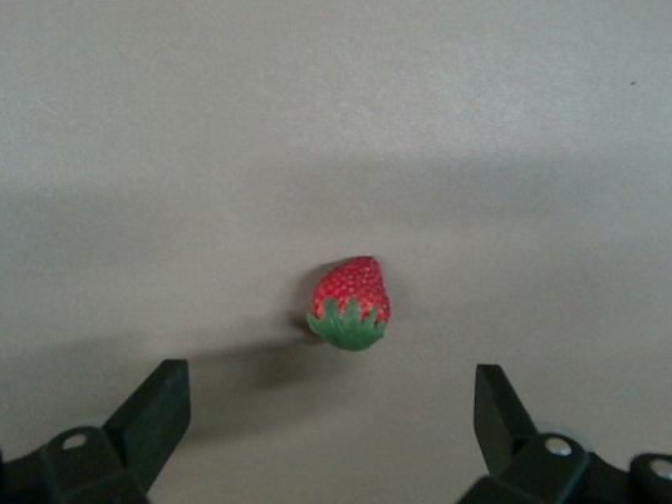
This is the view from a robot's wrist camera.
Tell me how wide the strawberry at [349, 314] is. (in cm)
3.1 cm

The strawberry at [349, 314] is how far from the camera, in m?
0.176 m

